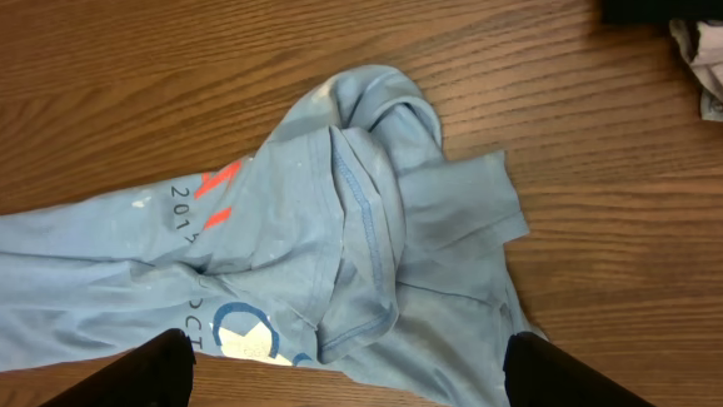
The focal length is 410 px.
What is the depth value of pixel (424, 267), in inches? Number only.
11.3
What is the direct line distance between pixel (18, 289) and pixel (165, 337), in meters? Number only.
0.417
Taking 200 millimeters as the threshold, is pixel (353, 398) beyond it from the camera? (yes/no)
yes
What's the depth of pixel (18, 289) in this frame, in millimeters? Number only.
377
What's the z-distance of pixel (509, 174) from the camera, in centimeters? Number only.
28.3
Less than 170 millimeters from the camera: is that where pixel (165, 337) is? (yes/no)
yes
